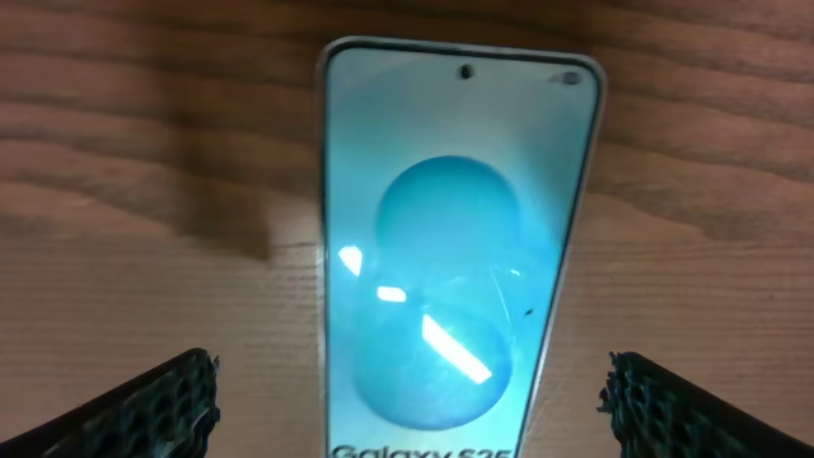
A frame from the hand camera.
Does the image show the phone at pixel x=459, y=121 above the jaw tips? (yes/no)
Yes

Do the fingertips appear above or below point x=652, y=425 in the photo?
Above

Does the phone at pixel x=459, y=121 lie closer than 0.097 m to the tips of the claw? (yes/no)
Yes

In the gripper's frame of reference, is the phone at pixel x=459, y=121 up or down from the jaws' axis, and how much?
0.051 m up

